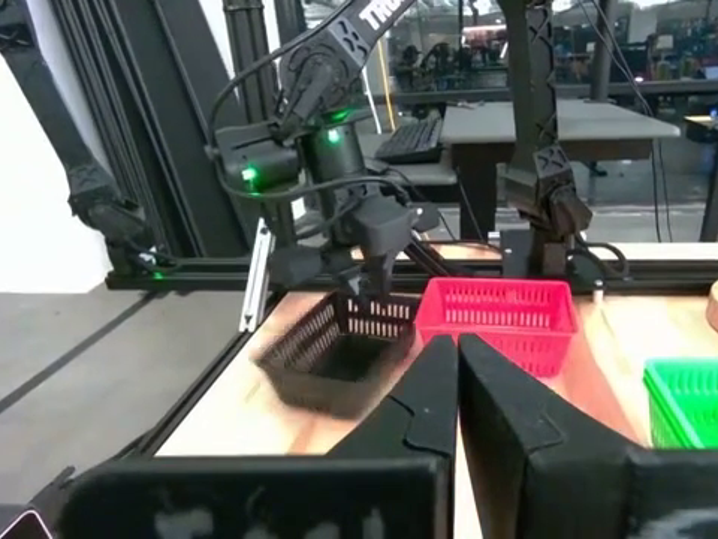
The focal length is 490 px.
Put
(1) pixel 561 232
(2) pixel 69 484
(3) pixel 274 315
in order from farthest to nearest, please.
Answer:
(3) pixel 274 315 → (1) pixel 561 232 → (2) pixel 69 484

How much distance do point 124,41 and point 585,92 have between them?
2.010m

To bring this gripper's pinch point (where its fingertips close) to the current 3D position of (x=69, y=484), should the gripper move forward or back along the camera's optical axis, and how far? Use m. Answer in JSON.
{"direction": "forward", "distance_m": 0.241}

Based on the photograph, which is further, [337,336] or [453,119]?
[453,119]

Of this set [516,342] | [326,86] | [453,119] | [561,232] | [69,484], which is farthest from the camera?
[453,119]

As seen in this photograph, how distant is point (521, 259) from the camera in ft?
2.152

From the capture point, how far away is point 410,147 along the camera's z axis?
3.855 feet

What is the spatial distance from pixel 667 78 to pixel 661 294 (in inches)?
134.39

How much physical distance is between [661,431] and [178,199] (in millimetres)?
2669

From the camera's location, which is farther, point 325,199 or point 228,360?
point 228,360

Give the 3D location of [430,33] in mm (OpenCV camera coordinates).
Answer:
(512, -1684, 3401)

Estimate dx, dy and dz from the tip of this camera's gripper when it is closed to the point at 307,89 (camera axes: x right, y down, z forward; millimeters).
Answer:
(-63, -166, 293)

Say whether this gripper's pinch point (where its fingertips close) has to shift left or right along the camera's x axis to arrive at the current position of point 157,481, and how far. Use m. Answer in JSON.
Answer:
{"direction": "left", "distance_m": 0.037}

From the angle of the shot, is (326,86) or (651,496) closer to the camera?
(651,496)

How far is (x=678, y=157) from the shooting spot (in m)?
3.068

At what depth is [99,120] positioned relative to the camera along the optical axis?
2306mm

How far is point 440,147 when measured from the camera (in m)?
1.134

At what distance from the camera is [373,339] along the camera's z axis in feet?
1.800

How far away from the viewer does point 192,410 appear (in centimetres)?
47.1

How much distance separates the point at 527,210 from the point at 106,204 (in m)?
0.566

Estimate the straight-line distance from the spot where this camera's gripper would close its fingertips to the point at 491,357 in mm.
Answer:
20

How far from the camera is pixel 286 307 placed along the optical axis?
651 mm

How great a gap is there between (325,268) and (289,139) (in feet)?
0.396

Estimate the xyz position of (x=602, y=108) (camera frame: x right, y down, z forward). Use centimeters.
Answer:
(65.9, -43.7, 124.0)

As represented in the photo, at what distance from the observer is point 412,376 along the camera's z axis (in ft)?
0.260

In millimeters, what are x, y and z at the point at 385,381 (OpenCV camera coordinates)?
(26, 106, 458)

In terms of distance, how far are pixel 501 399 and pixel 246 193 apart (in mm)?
381
